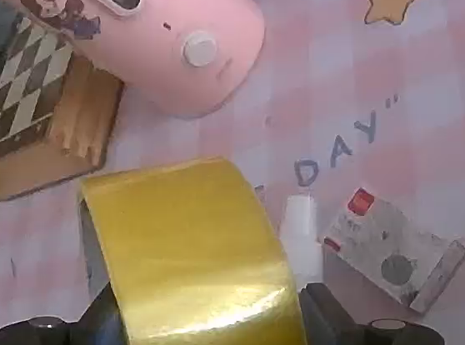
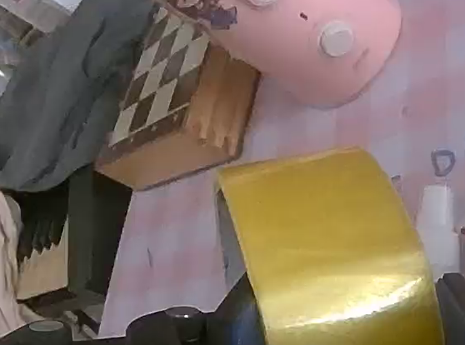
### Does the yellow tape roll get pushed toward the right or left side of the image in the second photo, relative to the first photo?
right

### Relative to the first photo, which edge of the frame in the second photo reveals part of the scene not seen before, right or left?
left

